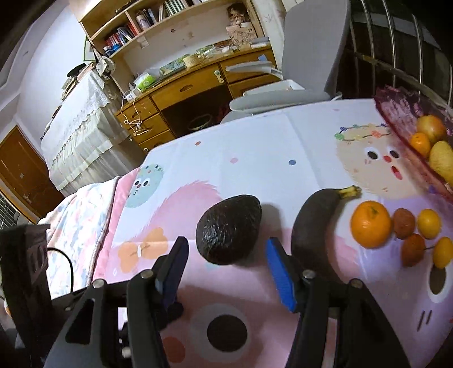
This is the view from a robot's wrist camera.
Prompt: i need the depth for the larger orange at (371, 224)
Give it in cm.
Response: Maybe 10.9 cm.

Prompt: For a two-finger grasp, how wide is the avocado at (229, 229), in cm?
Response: Approximately 5.7 cm.

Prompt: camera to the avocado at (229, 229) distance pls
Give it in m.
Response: 0.143 m.

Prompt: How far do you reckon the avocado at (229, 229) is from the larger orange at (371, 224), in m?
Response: I get 0.127 m.

